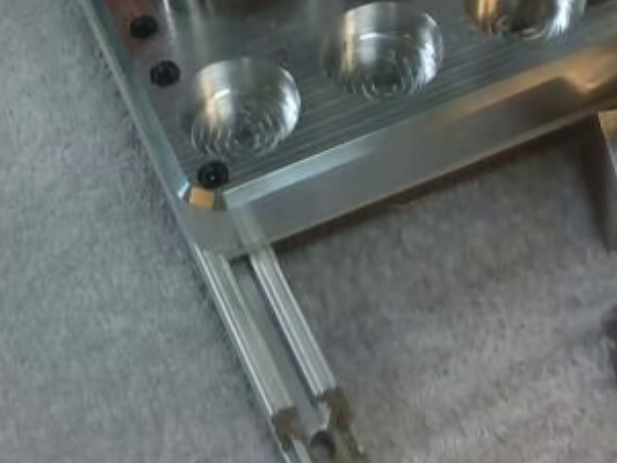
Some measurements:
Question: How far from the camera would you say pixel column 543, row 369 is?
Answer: Looks like 0.418 m.

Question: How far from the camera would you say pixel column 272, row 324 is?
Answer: Looks like 0.410 m.

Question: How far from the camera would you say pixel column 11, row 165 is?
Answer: Looks like 0.474 m.

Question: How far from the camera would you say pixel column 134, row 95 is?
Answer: Looks like 0.423 m.

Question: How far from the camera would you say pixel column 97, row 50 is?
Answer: Looks like 0.500 m.

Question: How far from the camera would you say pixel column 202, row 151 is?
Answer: Looks like 0.404 m.

